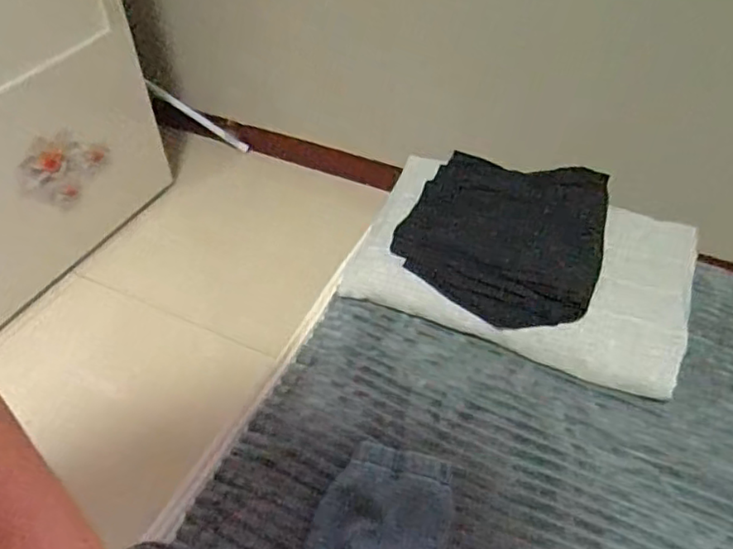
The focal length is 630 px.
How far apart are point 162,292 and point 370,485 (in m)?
1.127

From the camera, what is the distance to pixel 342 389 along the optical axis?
2.725ft

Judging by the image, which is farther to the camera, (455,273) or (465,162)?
(465,162)

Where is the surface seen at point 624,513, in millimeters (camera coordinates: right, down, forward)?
(297, 276, 726)

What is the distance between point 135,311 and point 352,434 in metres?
1.038

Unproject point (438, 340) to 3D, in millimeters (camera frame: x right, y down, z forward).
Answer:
(102, 93, 888)

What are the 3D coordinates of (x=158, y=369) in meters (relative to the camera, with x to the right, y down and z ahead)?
(-0.511, 0.235, 1.549)

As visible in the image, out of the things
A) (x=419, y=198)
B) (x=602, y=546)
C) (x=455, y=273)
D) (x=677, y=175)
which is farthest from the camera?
(x=677, y=175)

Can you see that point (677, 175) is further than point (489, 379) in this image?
Yes

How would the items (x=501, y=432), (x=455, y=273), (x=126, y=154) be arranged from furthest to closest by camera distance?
1. (x=126, y=154)
2. (x=455, y=273)
3. (x=501, y=432)

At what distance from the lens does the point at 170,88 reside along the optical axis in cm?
204.9

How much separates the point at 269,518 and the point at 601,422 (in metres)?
0.431

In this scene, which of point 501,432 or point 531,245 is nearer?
point 501,432

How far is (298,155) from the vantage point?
202.1cm

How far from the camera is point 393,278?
91.3 cm

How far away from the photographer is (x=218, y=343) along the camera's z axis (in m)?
1.515

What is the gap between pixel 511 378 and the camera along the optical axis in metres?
0.850

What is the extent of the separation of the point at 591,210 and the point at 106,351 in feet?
3.986

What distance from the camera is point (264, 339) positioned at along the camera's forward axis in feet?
5.282

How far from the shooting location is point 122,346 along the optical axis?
1585 mm

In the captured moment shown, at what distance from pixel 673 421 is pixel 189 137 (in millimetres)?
1756

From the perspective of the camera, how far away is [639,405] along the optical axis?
0.814 m

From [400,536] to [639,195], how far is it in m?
1.049
